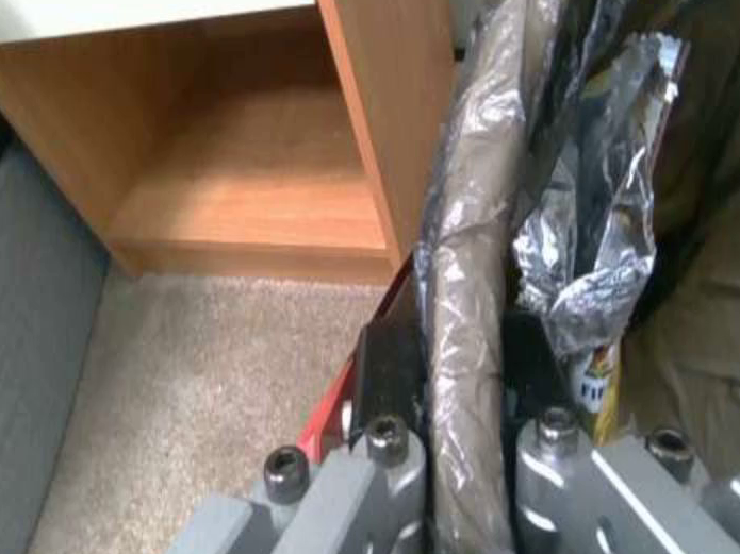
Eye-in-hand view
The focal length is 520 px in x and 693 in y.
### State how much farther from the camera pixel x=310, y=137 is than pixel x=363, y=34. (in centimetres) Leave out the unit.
22.0

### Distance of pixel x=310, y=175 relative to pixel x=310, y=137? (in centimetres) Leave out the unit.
4.6

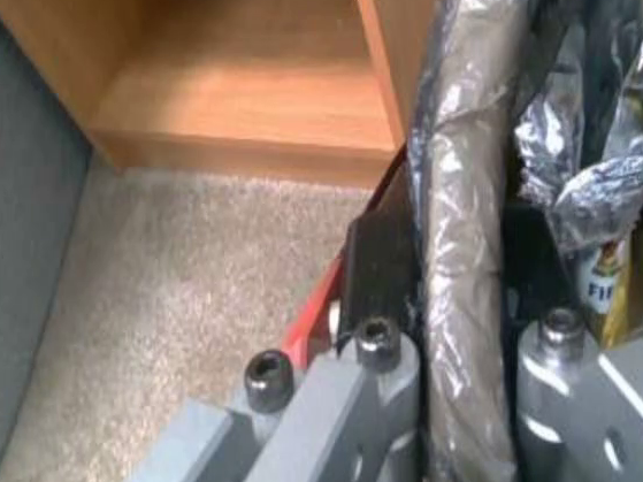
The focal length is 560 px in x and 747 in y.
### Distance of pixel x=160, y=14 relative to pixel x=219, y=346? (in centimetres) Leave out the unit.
30.6

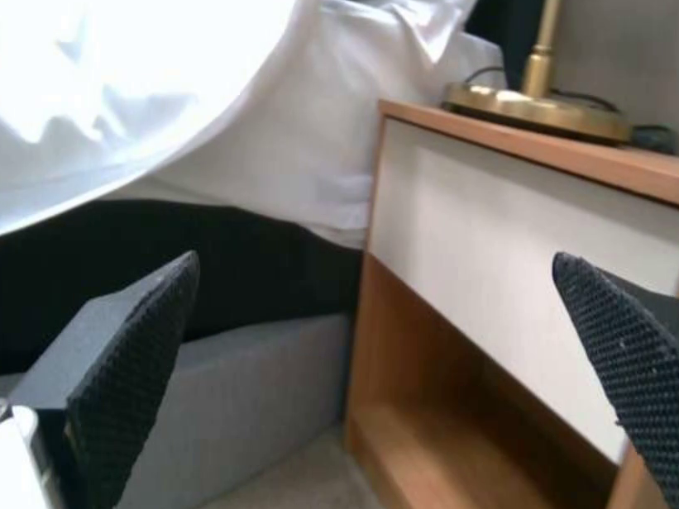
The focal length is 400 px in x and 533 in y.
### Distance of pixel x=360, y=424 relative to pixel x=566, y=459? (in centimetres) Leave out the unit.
31.3

